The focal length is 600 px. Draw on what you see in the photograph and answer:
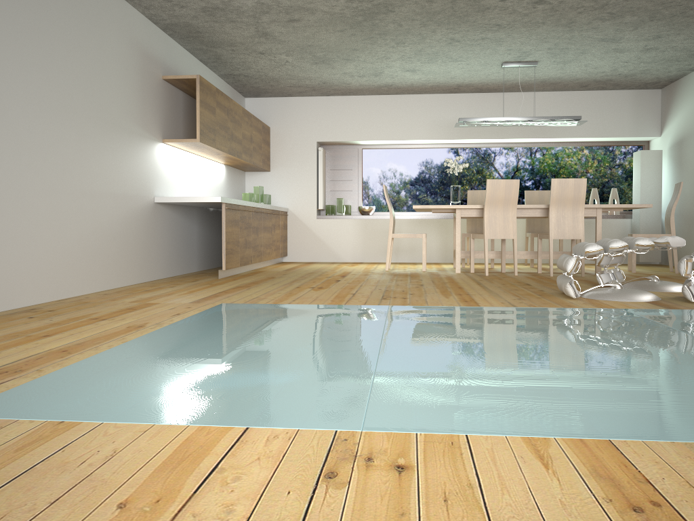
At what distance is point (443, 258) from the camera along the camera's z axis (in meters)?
8.76

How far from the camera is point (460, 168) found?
715cm

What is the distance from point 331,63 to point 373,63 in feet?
1.60

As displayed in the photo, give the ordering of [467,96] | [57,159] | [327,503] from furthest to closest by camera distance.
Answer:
1. [467,96]
2. [57,159]
3. [327,503]

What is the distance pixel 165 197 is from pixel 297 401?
4.42 m

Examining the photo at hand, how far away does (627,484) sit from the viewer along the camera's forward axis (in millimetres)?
1165

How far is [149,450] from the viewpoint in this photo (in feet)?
4.42

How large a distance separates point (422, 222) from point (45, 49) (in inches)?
227

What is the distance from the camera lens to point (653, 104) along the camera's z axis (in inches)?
331

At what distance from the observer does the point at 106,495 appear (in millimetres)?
1116

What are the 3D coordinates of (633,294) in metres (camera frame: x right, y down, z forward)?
(1.99, 0.36, 4.17)

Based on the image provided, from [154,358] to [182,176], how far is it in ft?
14.7

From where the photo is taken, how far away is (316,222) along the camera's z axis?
893 cm

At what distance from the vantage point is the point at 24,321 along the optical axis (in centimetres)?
319

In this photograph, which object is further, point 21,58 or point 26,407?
point 21,58

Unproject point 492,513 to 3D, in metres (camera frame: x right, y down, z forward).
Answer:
(0.25, 0.47, 1.05)

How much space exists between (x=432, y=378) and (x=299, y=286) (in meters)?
3.24

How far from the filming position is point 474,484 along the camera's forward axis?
1168 mm

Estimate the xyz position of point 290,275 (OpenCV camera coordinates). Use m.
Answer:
(-0.60, 0.35, 6.33)

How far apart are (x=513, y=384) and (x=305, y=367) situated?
72 cm

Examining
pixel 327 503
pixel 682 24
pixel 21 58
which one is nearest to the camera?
pixel 327 503

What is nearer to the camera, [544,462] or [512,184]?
[544,462]

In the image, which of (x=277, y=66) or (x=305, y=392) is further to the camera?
(x=277, y=66)
